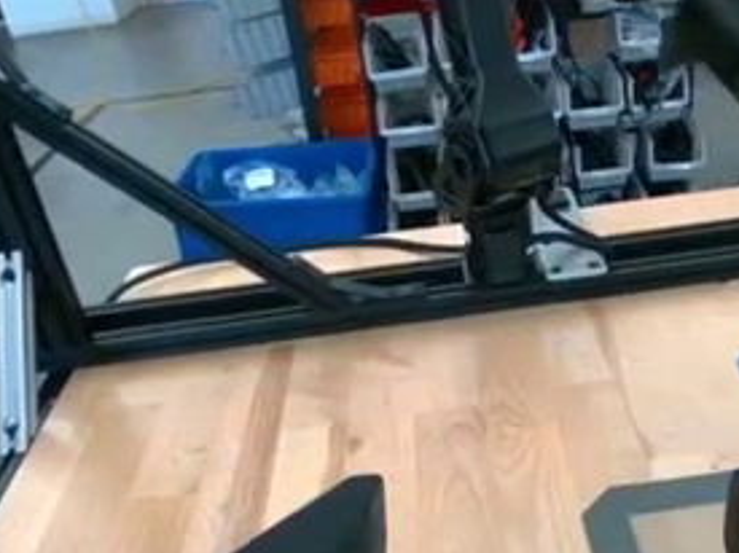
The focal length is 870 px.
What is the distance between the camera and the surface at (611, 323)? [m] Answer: 0.66
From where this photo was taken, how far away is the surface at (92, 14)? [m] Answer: 5.85
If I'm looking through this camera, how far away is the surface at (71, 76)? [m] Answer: 5.21
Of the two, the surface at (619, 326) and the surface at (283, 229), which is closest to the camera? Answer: surface at (619, 326)
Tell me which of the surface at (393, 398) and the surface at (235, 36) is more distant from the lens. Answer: surface at (235, 36)
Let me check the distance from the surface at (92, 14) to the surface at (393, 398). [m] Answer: 5.78
